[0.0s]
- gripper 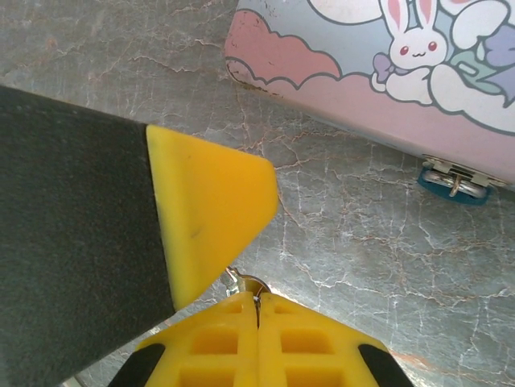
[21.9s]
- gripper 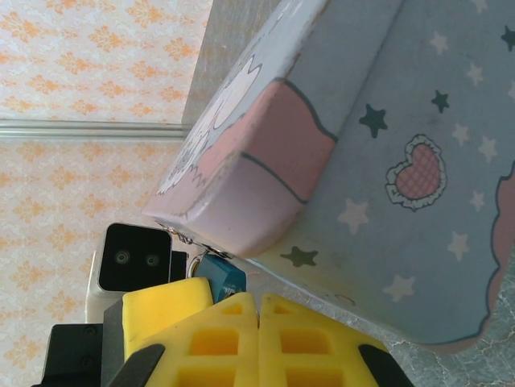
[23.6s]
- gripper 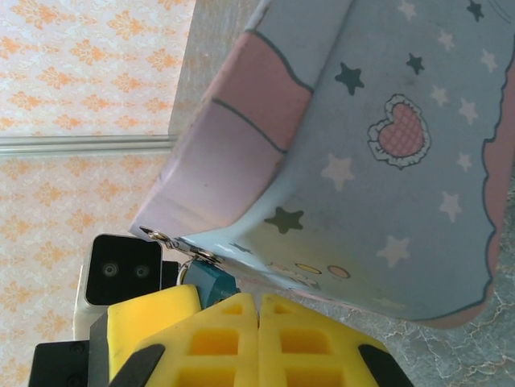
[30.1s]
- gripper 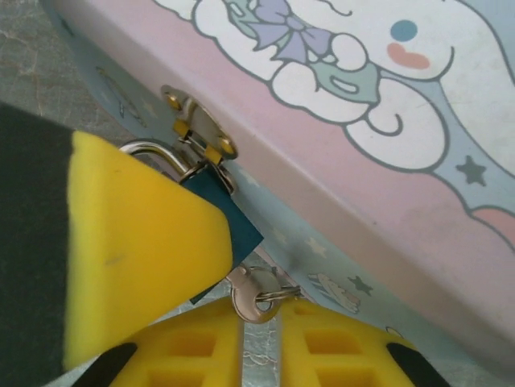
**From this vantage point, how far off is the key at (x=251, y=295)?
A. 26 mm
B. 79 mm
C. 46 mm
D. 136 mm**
B

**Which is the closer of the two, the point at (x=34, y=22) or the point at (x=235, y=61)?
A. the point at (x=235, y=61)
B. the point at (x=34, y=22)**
A

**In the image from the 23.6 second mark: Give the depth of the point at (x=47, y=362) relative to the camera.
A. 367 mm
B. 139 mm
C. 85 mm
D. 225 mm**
B

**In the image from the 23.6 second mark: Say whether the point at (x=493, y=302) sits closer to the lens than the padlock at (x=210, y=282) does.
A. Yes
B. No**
B

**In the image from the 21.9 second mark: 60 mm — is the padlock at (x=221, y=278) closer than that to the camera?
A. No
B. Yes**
A

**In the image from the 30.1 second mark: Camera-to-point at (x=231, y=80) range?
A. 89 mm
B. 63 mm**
B

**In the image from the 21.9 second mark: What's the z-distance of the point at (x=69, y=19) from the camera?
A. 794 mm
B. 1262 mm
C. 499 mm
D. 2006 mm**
C

